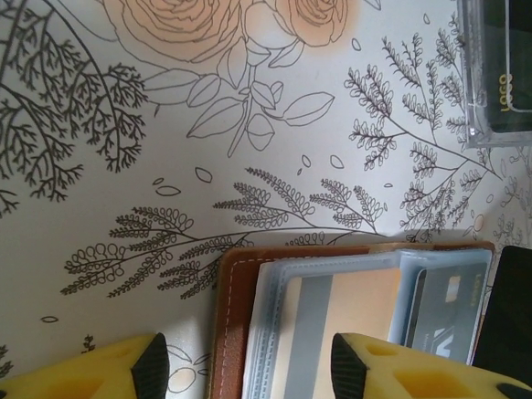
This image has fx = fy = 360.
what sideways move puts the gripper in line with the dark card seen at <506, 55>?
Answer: right 4.0 in
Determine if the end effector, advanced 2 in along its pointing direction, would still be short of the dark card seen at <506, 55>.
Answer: yes
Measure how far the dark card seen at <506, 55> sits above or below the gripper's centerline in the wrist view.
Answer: up 2.7 in
